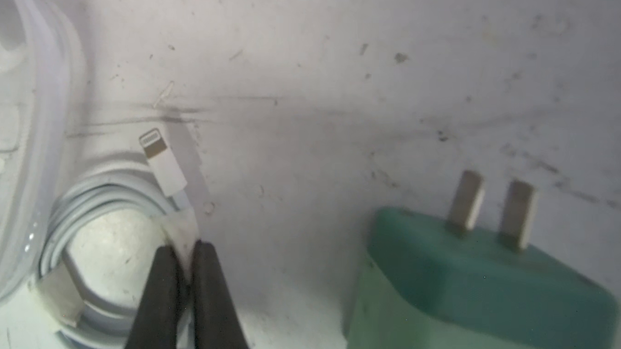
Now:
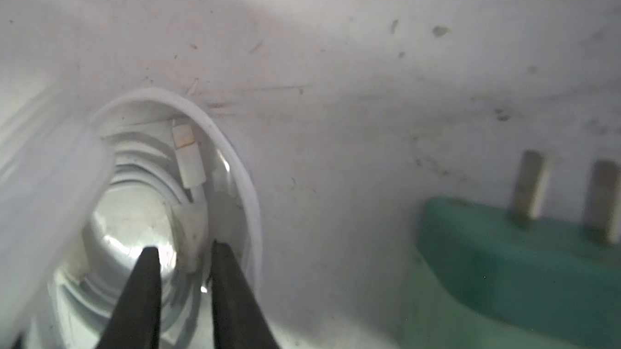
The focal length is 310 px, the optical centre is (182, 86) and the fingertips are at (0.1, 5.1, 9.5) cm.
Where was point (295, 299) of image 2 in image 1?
[256, 302]
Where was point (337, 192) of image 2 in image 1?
[301, 200]
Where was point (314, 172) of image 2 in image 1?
[282, 181]
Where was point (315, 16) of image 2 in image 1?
[295, 31]
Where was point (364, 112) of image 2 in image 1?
[330, 126]
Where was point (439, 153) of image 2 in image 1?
[391, 167]
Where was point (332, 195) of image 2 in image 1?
[297, 203]
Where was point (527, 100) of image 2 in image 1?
[461, 125]
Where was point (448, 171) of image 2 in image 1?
[396, 183]
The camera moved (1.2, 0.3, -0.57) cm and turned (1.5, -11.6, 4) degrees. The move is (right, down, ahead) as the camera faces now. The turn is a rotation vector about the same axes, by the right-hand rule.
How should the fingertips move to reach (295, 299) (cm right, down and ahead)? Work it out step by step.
In image 1: (256, 302)
Lens distortion: small
With the camera's turn undone = (256, 302) rotated by (-1.5, 11.6, -4) degrees = (346, 324)
Parallax in x = 346 - 295 = 51 px
Pixels from centre = 346 - 182 = 164 px
Depth = (focal length · move right - pixels from centre · move ahead) / parallax = (310 · 1.2 - 164 · (-0.57)) / 51 = (372 - (-93.48)) / 51 = 465.48 / 51 = 9.1 cm
Right of the camera ≈ 3.4 cm
Down from the camera ≈ 5.9 cm
Offset = (right, down, depth) - fingertips = (3.4, 5.9, 9.1) - (0.1, 5.1, 9.5) = (3.3, 0.8, -0.4) cm
Would closing now pinch that exact spot? maybe
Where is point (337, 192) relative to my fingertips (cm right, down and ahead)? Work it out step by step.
In image 1: (301, 200)
Lens distortion: small
With the camera's turn undone = (301, 200) rotated by (-1.5, 11.6, -4) degrees = (391, 211)
Parallax in x = 391 - 337 = 54 px
Pixels from centre = 391 - 182 = 209 px
Depth = (focal length · move right - pixels from centre · move ahead) / parallax = (310 · 1.2 - 209 · (-0.57)) / 54 = (372 - (-119.13)) / 54 = 491.13 / 54 = 9.1 cm
Right of the camera ≈ 4.6 cm
Down from the camera ≈ 2.9 cm
Offset = (right, down, depth) - fingertips = (4.6, 2.9, 9.1) - (0.1, 5.1, 9.5) = (4.5, -2.2, -0.4) cm
Would closing now pinch that exact spot? no
